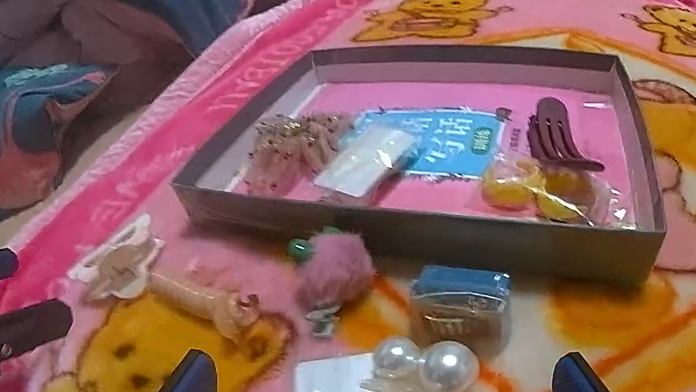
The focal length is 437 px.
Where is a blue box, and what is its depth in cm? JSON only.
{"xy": [460, 301], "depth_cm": 18.7}
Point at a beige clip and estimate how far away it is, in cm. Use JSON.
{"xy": [207, 305], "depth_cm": 22.6}
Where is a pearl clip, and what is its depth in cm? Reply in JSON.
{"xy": [431, 376], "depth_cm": 16.0}
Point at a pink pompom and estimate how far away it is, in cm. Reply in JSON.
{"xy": [335, 270], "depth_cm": 20.9}
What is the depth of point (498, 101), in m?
0.352
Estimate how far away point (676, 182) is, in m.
0.253
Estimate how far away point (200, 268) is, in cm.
26.6
